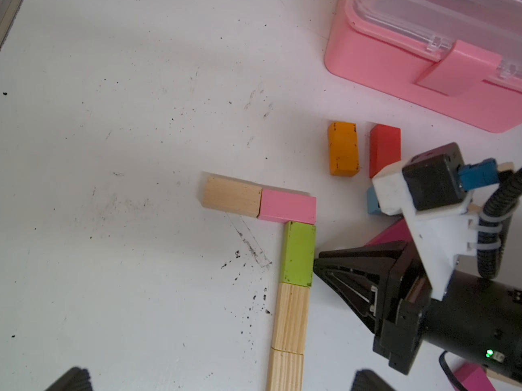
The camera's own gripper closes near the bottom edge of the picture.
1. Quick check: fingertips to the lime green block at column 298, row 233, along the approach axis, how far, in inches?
Estimated 7.2 in.
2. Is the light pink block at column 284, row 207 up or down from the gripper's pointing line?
Go down.
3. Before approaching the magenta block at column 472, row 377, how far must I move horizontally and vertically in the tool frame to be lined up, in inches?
The gripper should go 9.5 in right and 5.9 in down.
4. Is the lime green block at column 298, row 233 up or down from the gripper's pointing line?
Shift down.
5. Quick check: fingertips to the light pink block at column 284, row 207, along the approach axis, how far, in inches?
Estimated 7.8 in.
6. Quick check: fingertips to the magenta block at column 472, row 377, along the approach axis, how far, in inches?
Estimated 4.3 in.
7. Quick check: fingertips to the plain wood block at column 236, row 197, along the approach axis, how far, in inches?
Estimated 7.9 in.
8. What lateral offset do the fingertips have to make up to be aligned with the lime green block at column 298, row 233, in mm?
About 77 mm right, I think.
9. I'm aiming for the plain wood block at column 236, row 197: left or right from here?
Right, judging by the image.
